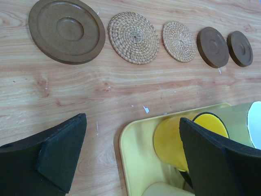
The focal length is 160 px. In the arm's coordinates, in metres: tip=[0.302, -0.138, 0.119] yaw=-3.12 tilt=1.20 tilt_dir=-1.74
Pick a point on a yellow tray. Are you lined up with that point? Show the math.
Yellow tray: at (134, 155)
Going straight down, the gripper lands at: (101, 128)
Gap right in the image ~ 0.056 m
Gap up in the image ~ -0.038 m
Image right, in the arm's axes = (cos(yaw), sin(yaw)) = (cos(-3.12), sin(-3.12)) = (-1.000, -0.022)
Image up, in the arm's axes = (-sin(yaw), cos(yaw)) = (0.022, -1.000)
Move = gap right * image right + gap up * image up = 0.056 * (-1.000, -0.022) + (-0.038) * (0.022, -1.000) = (-0.057, 0.037) m
Target = tip + move = (0.302, -0.138) + (-0.057, 0.037) = (0.245, -0.101) m
Length of the move = sqrt((-0.057)**2 + 0.037**2) = 0.068 m
Lined up (within 0.02 m)? 0.068 >= 0.02, so no
